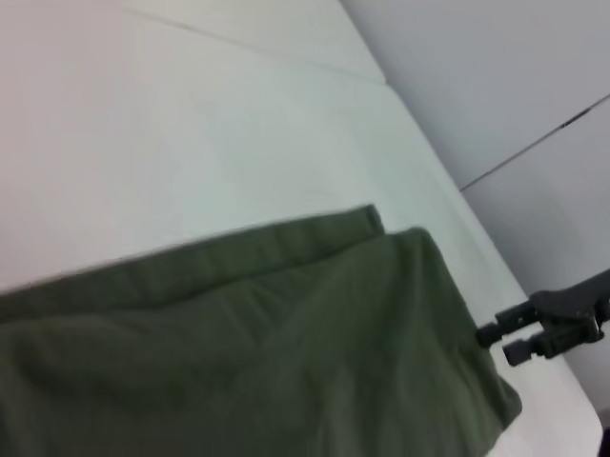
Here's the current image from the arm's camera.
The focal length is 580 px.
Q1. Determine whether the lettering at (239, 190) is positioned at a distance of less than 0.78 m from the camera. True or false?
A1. No lettering in view, so I can't say.

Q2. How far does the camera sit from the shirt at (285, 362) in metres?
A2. 0.372 m

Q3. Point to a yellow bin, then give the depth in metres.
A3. The camera can't see the yellow bin from here.

